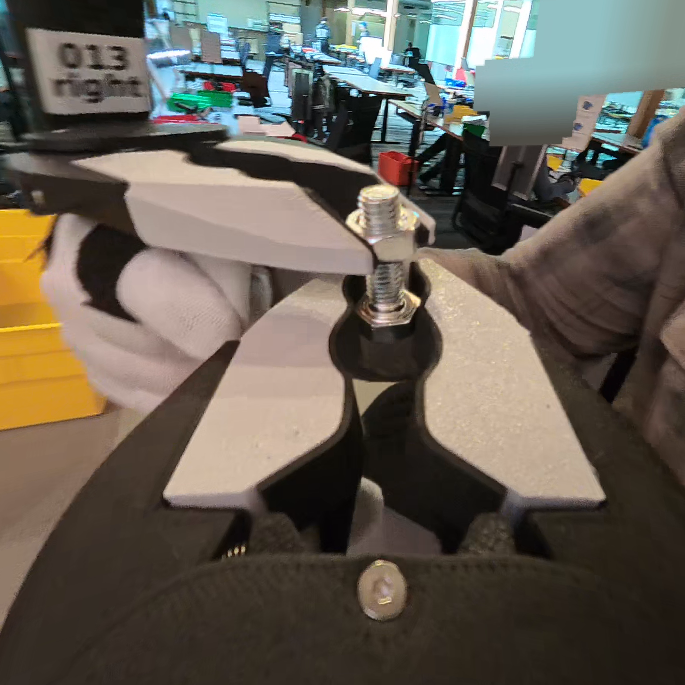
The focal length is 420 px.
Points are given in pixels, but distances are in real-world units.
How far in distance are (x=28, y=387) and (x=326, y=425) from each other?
13.56 inches

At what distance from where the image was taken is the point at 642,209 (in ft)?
0.82

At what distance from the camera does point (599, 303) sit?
29.5 cm

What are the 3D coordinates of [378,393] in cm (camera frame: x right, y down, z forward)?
(3.7, 4.8, 41.1)

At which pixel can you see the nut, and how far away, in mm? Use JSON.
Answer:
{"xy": [386, 239], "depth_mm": 91}

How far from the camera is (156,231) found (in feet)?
0.35

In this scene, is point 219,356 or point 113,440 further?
point 113,440

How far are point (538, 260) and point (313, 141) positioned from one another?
3.06 m

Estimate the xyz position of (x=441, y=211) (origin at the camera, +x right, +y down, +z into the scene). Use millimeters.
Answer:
(1009, -1339, 4033)

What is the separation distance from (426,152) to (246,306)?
4839 millimetres

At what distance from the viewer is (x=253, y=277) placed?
5.37 inches

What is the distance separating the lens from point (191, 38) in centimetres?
477.6

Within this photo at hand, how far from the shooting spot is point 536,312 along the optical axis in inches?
12.96

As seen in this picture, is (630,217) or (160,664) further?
(630,217)

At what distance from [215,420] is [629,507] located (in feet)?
0.22

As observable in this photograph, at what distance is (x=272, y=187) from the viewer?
0.313ft

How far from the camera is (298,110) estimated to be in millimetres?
2775

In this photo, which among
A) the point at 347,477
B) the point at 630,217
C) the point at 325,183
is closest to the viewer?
the point at 347,477
